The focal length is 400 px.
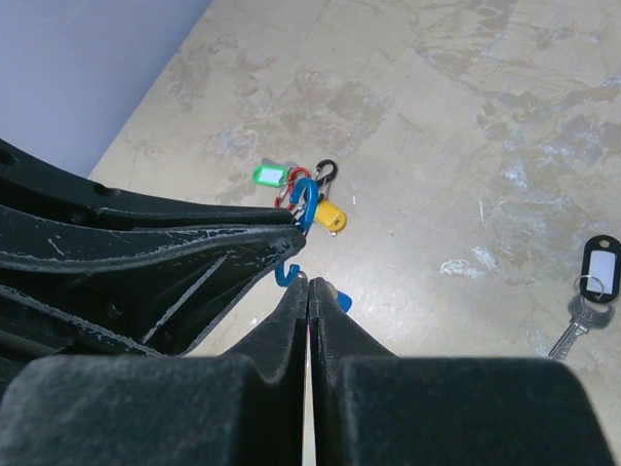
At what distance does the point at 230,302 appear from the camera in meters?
0.18

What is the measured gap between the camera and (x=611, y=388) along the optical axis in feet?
0.82

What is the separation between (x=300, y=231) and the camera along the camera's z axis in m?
0.18

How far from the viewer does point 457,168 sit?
0.35 metres

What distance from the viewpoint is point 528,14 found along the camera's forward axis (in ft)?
1.20

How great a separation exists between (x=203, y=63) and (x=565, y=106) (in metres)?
0.46

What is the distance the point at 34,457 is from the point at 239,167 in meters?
0.46

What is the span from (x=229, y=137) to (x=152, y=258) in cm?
38.4

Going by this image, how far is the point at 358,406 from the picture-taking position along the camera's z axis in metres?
0.03

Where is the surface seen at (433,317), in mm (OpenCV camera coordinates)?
(97, 67, 315)

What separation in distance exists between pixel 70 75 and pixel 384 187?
0.49 m

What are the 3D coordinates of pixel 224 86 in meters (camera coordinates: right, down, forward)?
(-0.115, -0.194, 0.539)

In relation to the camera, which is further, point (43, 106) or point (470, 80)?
point (43, 106)

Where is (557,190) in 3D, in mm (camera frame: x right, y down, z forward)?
(188, -32, 303)

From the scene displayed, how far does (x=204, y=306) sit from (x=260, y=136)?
331 millimetres

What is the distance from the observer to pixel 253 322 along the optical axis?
0.39 meters

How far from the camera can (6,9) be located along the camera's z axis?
0.50 m

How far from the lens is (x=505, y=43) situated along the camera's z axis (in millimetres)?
367

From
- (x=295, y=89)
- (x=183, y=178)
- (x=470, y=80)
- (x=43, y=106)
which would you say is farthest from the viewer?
(x=43, y=106)

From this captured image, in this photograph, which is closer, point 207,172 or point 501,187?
point 501,187

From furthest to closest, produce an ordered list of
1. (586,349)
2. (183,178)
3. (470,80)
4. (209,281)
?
(183,178), (470,80), (586,349), (209,281)

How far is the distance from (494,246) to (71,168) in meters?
0.62

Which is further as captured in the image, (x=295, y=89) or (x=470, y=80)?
(x=295, y=89)
